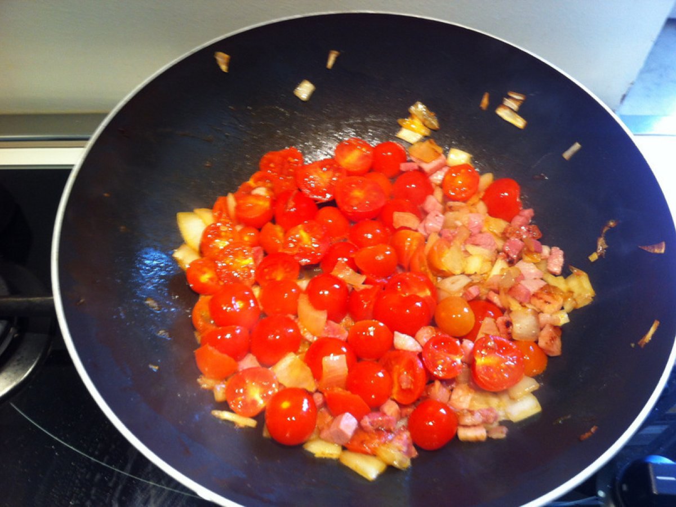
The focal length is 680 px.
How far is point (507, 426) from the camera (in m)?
0.316
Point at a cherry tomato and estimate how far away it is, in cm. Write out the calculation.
Location: (401, 311)
Endpoints: (374, 304), (430, 319)
Apparent span = √((430 − 374)² + (319 − 304)²) = 58 px
True span ≈ 2.9 cm
Depth = focal length × true span / apparent span = 680 × 2.9 / 58 = 34.0 cm
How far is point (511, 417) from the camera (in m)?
0.319
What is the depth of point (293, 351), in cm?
33.7
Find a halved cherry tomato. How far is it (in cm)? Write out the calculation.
Location: (290, 416)
Endpoints: (285, 445), (297, 387)
Apparent span = √((297 − 285)² + (445 − 387)²) = 59 px
True span ≈ 2.6 cm
Depth = focal length × true span / apparent span = 680 × 2.6 / 59 = 30.0 cm
